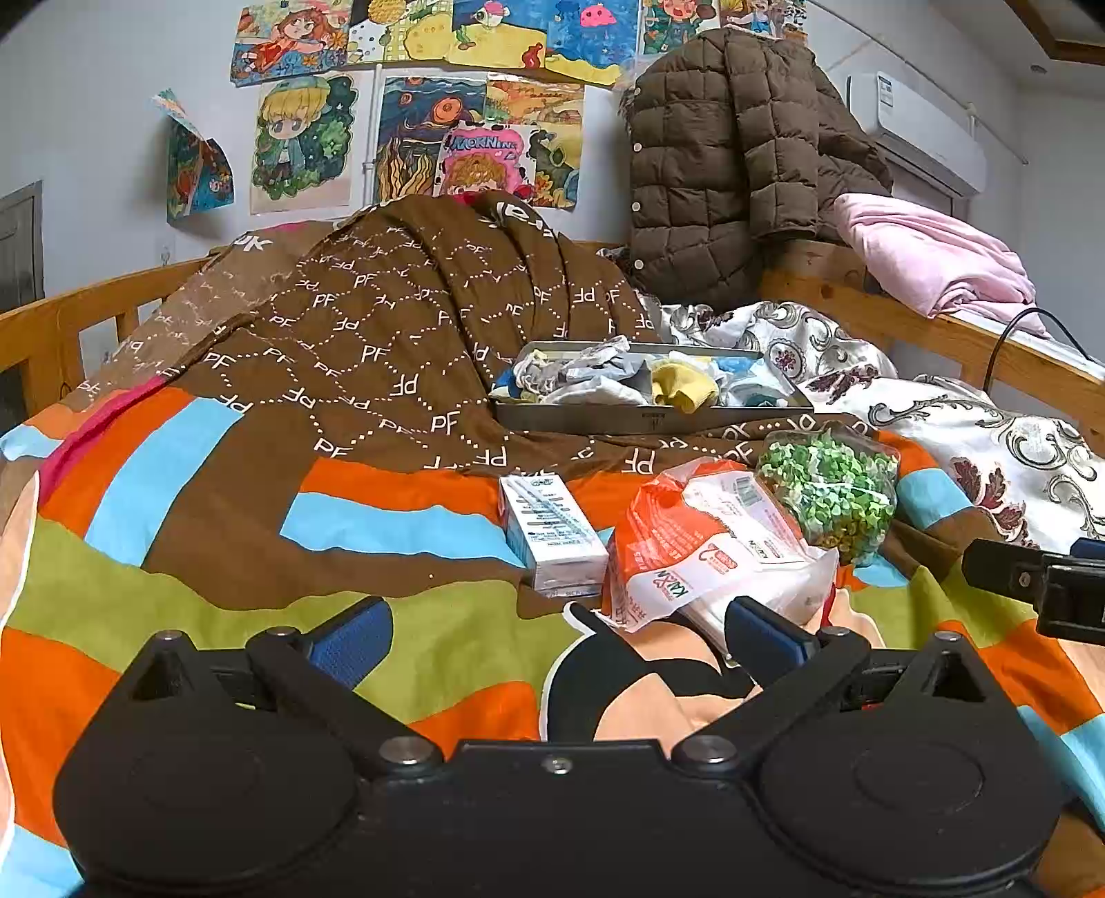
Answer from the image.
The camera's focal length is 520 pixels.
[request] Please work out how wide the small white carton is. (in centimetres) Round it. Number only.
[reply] 6
